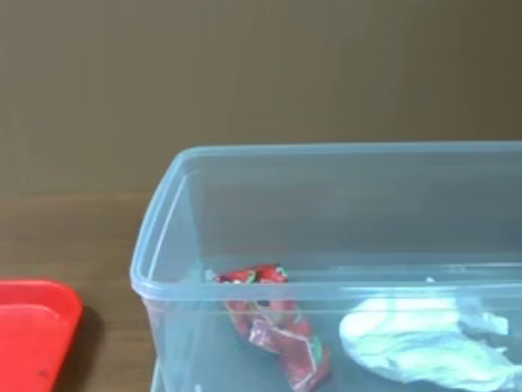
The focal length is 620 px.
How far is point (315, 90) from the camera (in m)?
0.591
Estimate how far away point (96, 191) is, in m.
0.627
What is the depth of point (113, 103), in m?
0.587
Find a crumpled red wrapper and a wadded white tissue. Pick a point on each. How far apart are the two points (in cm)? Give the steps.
Crumpled red wrapper: pixel (273, 332), depth ≈ 29.7 cm
Wadded white tissue: pixel (429, 339), depth ≈ 30.3 cm
Gap across the image ≈ 7.7 cm
Depth gap = 30.3 − 29.7 = 0.6 cm
Straight-line distance = √(gap across the image² + depth gap²) = √(7.7² + 0.6²) = 7.7 cm
